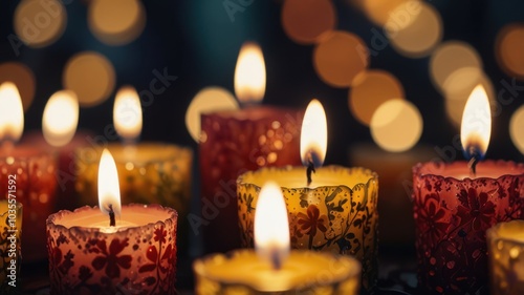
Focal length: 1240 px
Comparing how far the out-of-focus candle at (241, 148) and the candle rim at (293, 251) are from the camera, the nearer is the candle rim.
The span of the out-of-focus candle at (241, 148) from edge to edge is 4.4 cm.
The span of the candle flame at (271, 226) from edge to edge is 1.1 cm.
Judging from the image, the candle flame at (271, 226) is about 2.8 cm long.
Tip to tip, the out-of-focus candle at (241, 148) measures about 9.1 cm.
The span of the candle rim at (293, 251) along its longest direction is 5.4 cm.
